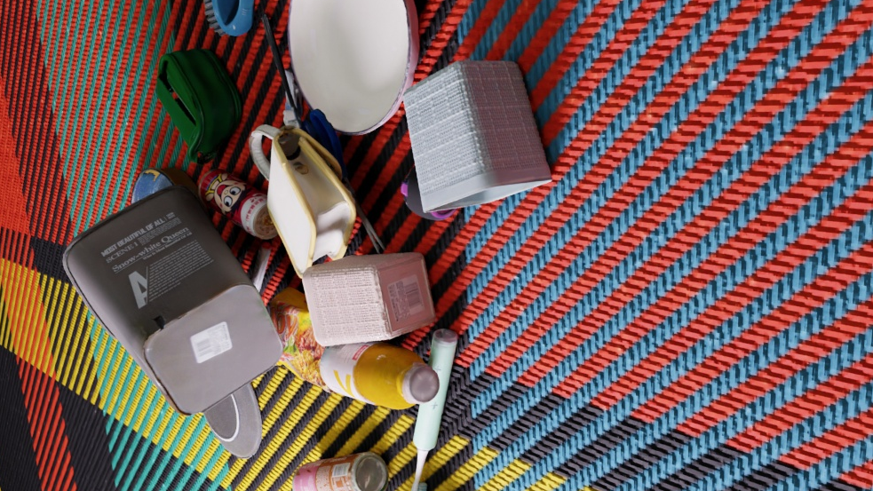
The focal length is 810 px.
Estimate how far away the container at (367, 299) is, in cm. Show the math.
Edge pixels: (308, 309), (430, 286)
Real size across the view ~ 13.2 cm
Apparent size = sqrt((430 - 308)**2 + (309 - 286)**2) = 124 px
Depth = focal length * real size / apparent size = 810 * 13.2 / 124 = 86.2 cm
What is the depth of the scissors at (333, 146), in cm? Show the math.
Edge pixels: (306, 117), (383, 248)
Real size across the view ~ 16.4 cm
Apparent size = sqrt((383 - 306)**2 + (248 - 117)**2) = 152 px
Depth = focal length * real size / apparent size = 810 * 16.4 / 152 = 87.4 cm
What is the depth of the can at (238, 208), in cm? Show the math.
Edge pixels: (199, 180), (277, 235)
Real size across the view ~ 12.4 cm
Apparent size = sqrt((277 - 199)**2 + (235 - 180)**2) = 95 px
Depth = focal length * real size / apparent size = 810 * 12.4 / 95 = 105.7 cm
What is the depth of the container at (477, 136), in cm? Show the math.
Edge pixels: (457, 61), (485, 203)
Real size across the view ~ 12.6 cm
Apparent size = sqrt((485 - 457)**2 + (203 - 61)**2) = 145 px
Depth = focal length * real size / apparent size = 810 * 12.6 / 145 = 70.4 cm
